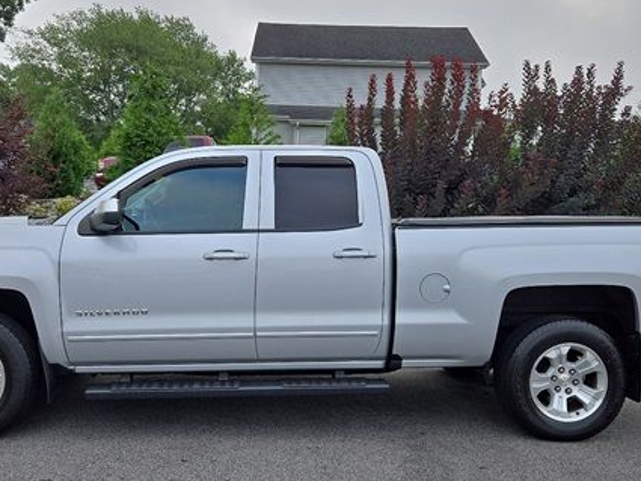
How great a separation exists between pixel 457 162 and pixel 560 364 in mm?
5300

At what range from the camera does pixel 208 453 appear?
3938mm

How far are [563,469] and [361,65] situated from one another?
1081 inches

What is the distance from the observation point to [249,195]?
4268mm

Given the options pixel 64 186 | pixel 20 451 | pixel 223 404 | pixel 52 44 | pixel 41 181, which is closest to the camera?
pixel 20 451

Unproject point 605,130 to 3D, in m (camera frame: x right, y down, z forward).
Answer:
(4.12, -1.59, 9.38)

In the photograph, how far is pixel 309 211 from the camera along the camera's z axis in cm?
431

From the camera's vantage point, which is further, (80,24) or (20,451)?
(80,24)

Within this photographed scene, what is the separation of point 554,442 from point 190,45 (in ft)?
134

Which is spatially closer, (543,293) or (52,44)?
(543,293)

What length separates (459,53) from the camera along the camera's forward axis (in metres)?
30.4

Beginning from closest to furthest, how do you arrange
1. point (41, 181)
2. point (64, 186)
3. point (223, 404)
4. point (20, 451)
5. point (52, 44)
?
point (20, 451) → point (223, 404) → point (41, 181) → point (64, 186) → point (52, 44)

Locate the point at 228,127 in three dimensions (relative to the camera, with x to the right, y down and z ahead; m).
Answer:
(-5.82, -7.12, 39.30)

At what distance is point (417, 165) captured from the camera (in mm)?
9205

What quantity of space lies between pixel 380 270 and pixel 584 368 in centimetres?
154

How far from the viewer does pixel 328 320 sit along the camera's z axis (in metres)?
4.17

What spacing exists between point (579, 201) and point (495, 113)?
1737mm

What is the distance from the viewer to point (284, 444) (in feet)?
13.6

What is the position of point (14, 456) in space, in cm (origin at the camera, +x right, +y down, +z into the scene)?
(-192, 135, 378)

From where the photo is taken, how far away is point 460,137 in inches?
366

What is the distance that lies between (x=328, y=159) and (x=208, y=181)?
0.86 m

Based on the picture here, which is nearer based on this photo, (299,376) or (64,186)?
(299,376)

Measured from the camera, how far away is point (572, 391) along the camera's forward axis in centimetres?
434
